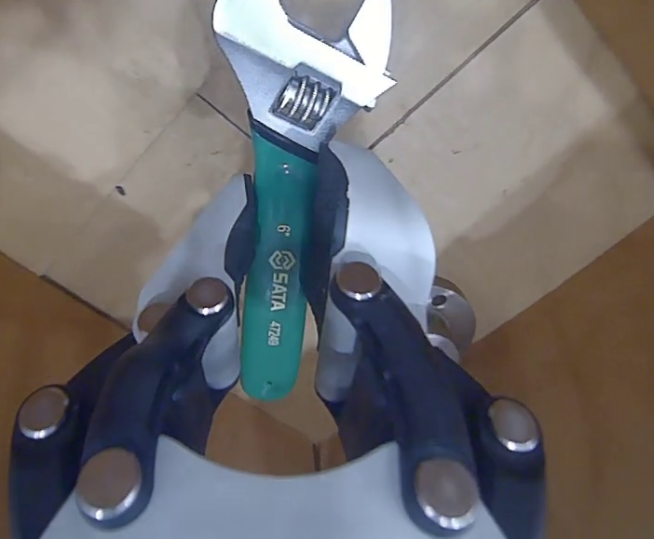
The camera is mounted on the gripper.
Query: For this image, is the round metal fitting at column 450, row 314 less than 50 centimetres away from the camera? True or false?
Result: True.
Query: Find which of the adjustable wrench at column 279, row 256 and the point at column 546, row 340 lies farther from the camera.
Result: point at column 546, row 340
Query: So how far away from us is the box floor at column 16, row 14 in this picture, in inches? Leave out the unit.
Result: 4.8
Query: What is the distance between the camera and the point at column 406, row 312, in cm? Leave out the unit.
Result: 8.8
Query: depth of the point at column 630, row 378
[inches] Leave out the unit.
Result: 7.4
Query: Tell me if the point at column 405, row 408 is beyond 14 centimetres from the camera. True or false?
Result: False.
